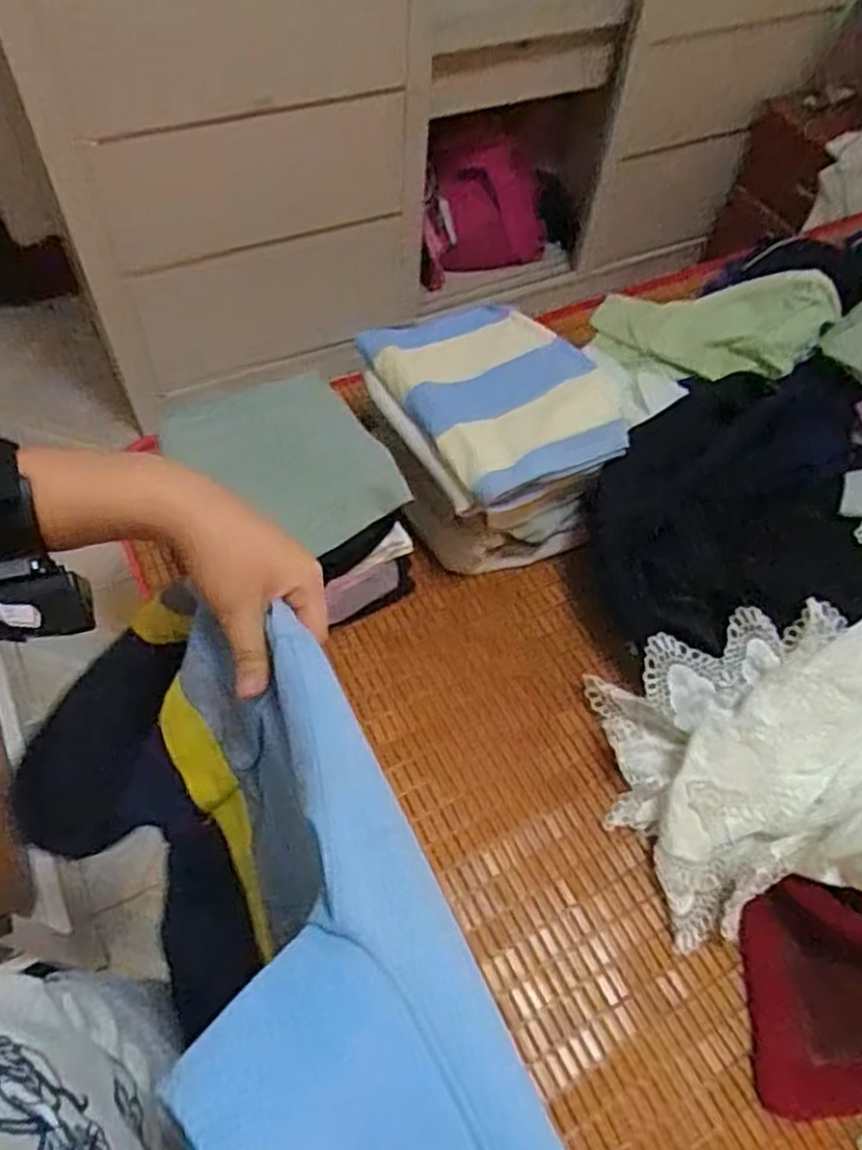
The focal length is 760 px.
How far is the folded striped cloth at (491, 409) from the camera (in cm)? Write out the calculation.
Opposite edges: (408, 445), (594, 361)
Actual size: about 26.1 cm
Apparent size = sqrt((594 - 408)^2 + (445 - 361)^2) = 204 px
Distance = focal length * actual size / apparent size = 760 * 26.1 / 204 = 97.2 cm
